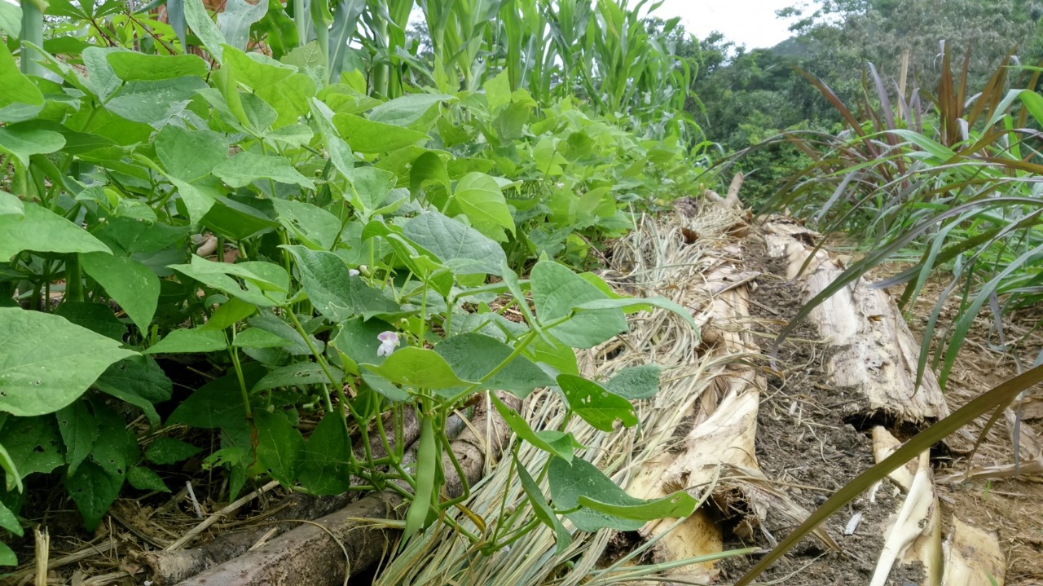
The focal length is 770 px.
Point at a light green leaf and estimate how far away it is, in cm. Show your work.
Pixel: (337, 287)
Endpoints: (283, 247), (392, 313)
Size in the image = sqrt((392 - 283)**2 + (313 - 247)**2) = 127 px
True size ~ 10.2 cm
Depth = focal length * true size / size in the image = 770 * 10.2 / 127 = 61.8 cm
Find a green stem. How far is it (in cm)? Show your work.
Pixel: (319, 361)
Endpoints: (291, 310), (346, 428)
Size in the image = sqrt((346 - 291)**2 + (428 - 310)**2) = 130 px
True size ~ 10.9 cm
Depth = focal length * true size / size in the image = 770 * 10.9 / 130 = 64.6 cm
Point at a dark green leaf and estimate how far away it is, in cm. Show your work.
Pixel: (487, 359)
Endpoints: (436, 344), (550, 385)
Size in the image = sqrt((550 - 436)**2 + (385 - 344)**2) = 121 px
True size ~ 9.5 cm
Depth = focal length * true size / size in the image = 770 * 9.5 / 121 = 60.5 cm
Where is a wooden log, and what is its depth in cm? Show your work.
Pixel: (860, 334)
Endpoints: (776, 217), (922, 424)
Size in the image = sqrt((922 - 776)**2 + (424 - 217)**2) = 253 px
True size ~ 49.7 cm
Depth = focal length * true size / size in the image = 770 * 49.7 / 253 = 151.3 cm
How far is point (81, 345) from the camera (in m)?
0.510
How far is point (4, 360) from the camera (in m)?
0.501
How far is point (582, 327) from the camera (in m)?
0.571
